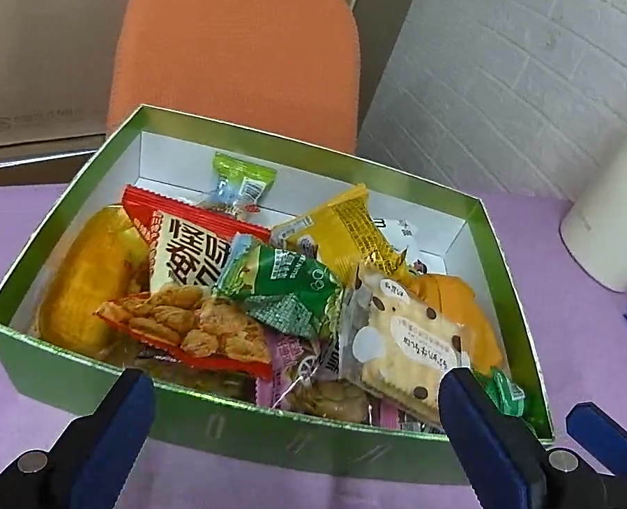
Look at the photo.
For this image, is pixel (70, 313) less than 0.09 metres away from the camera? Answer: No
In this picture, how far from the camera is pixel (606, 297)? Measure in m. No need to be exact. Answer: 0.42 metres
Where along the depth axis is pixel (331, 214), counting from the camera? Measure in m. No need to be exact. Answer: 0.27 metres
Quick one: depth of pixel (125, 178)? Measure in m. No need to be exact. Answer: 0.30 metres
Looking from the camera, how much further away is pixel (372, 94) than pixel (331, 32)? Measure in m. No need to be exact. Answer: 0.47 metres
